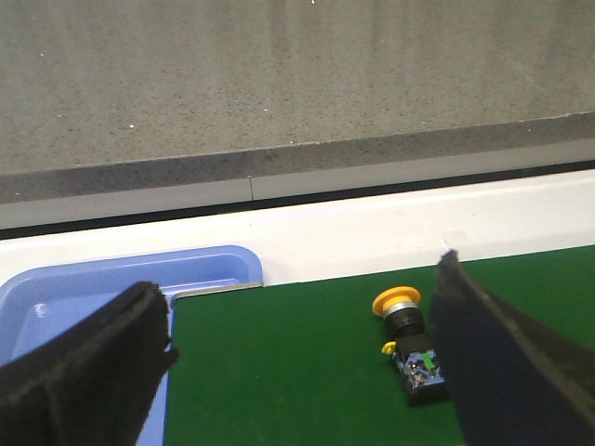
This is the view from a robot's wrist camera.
between the spot at pixel (554, 98) and the spot at pixel (19, 413) which is further from camera
A. the spot at pixel (19, 413) B. the spot at pixel (554, 98)
B
between the spot at pixel (338, 144) and the spot at pixel (30, 413) which is further from camera
A. the spot at pixel (338, 144) B. the spot at pixel (30, 413)
A
between the spot at pixel (255, 419) and the spot at pixel (367, 296) which is further from camera
A. the spot at pixel (255, 419) B. the spot at pixel (367, 296)
B
